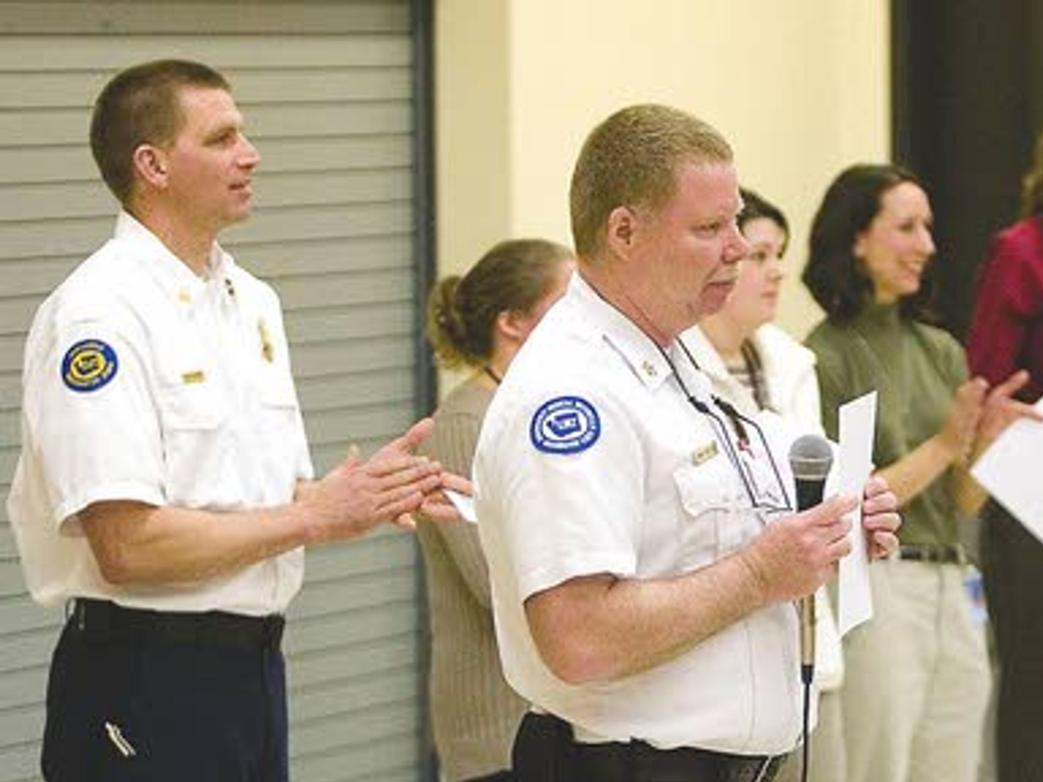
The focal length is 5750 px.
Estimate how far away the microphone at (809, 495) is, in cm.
635.3
